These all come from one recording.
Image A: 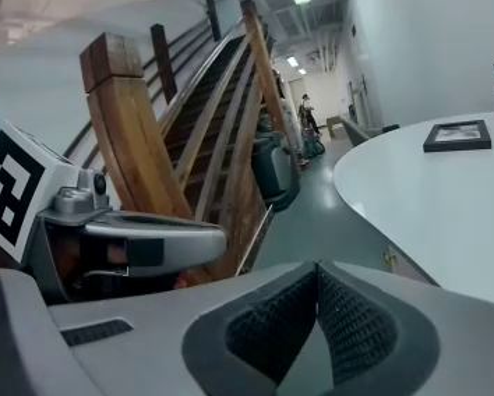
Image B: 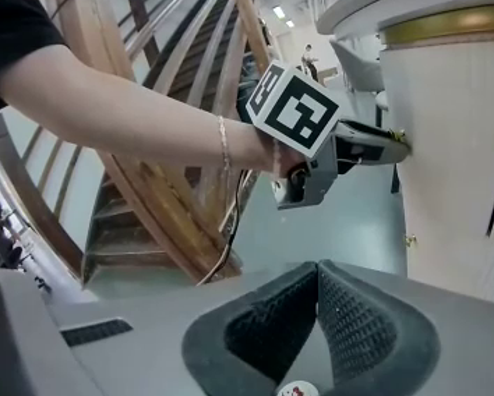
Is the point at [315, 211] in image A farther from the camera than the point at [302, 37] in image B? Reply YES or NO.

NO

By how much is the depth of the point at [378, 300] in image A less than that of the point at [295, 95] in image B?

0.11 m

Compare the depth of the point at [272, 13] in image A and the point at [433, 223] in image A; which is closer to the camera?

the point at [433, 223] in image A

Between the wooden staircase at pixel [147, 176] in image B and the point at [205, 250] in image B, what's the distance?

0.37 m

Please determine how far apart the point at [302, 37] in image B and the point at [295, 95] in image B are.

4.27 m

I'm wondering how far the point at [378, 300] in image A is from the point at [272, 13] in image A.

3.93 m

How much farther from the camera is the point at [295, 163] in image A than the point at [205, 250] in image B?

1.61 m

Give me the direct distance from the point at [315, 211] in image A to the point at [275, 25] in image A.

3.40 m

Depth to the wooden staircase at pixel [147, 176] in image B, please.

0.67 m

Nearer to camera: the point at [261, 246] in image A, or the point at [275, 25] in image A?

the point at [261, 246] in image A

